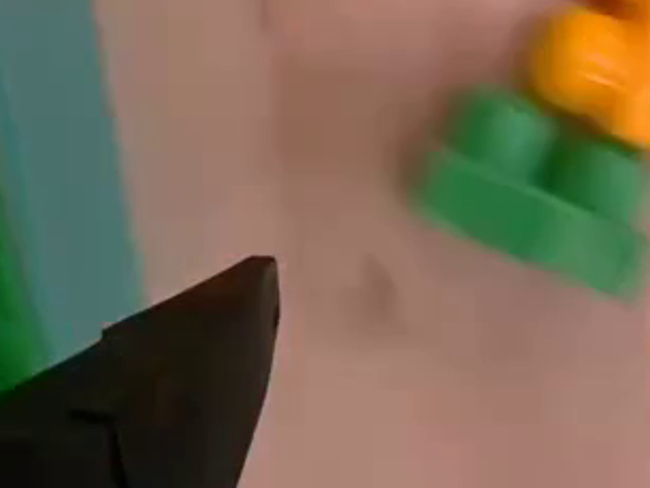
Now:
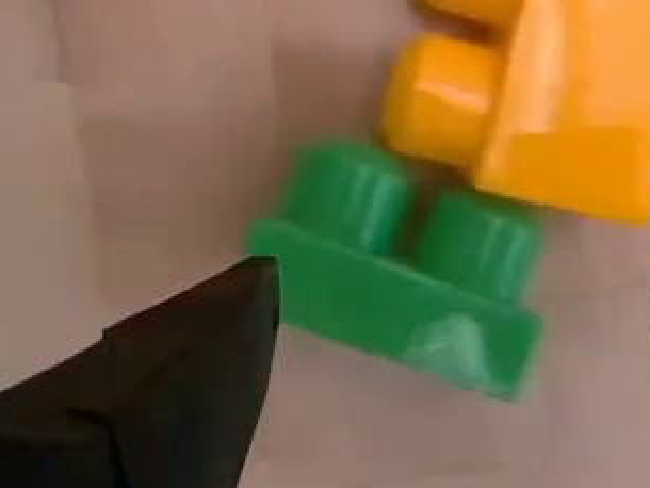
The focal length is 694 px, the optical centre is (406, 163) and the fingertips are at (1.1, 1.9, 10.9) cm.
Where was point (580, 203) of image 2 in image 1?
out of view
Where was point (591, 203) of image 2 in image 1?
out of view
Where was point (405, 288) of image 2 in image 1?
[543, 209]
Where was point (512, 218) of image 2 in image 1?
[636, 160]
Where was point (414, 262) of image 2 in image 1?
[554, 190]
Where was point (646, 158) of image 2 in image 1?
out of view
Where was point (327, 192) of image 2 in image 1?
[489, 132]
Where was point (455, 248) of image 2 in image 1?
[591, 181]
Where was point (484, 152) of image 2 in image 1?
[622, 110]
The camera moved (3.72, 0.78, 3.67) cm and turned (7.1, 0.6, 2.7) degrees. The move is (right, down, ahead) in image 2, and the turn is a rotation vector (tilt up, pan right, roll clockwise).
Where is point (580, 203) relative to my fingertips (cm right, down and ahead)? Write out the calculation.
Match in image 1: out of view, so can't triangulate
Depth by eye: about 14.8 cm
Right of the camera = (x - centre x) * depth / focal length = (580 - 406) * 14.8 / 694 = 3.7 cm
Down from the camera = (y - centre y) * depth / focal length = (203 - 163) * 14.8 / 694 = 0.9 cm
Offset = (right, down, depth) - fingertips = (3.7, 0.9, 14.8) - (1.1, 1.9, 10.9) = (2.6, -1.0, 3.9) cm
Between the fingers? no
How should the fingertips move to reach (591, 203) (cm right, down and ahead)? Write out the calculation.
Match in image 1: out of view, so can't triangulate
Depth by eye: about 14.8 cm
Right of the camera = (x - centre x) * depth / focal length = (591 - 406) * 14.8 / 694 = 3.9 cm
Down from the camera = (y - centre y) * depth / focal length = (203 - 163) * 14.8 / 694 = 0.9 cm
Offset = (right, down, depth) - fingertips = (3.9, 0.9, 14.8) - (1.1, 1.9, 10.9) = (2.8, -1.0, 3.9) cm
Between the fingers? no
